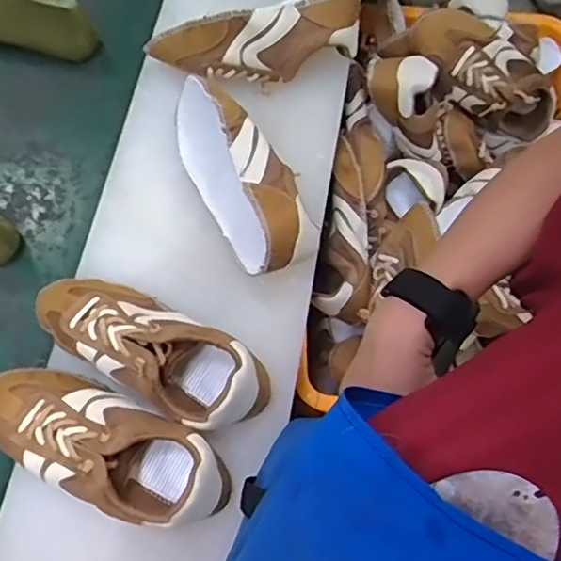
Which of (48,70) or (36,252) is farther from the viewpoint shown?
(48,70)

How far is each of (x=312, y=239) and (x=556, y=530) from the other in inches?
15.62

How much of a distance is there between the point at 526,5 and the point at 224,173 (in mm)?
979

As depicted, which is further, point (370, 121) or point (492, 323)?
point (370, 121)

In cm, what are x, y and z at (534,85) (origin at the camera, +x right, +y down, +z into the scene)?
(33.6, -25.9, 79.1)

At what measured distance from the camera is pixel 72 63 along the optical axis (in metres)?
0.765

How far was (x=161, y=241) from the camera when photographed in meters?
0.634

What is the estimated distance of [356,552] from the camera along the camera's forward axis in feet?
0.824

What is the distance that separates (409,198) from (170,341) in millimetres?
420

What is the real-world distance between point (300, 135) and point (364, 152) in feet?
0.323

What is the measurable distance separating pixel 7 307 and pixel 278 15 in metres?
0.429

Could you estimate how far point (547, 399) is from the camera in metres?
0.245

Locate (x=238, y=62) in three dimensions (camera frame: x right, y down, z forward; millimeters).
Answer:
(-47, -244, 669)

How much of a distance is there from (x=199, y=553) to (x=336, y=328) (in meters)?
0.362

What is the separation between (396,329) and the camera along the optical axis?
1.325ft

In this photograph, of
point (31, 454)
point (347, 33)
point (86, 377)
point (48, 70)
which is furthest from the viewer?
point (48, 70)

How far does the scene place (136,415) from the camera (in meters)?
0.523

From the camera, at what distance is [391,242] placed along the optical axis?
0.721m

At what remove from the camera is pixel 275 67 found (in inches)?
26.96

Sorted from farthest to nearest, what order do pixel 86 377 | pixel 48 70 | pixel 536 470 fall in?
1. pixel 48 70
2. pixel 86 377
3. pixel 536 470

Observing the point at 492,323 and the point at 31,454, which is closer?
the point at 31,454

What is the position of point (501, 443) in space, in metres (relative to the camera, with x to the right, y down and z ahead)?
(0.090, 0.066, 0.243)

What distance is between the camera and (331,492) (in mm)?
283
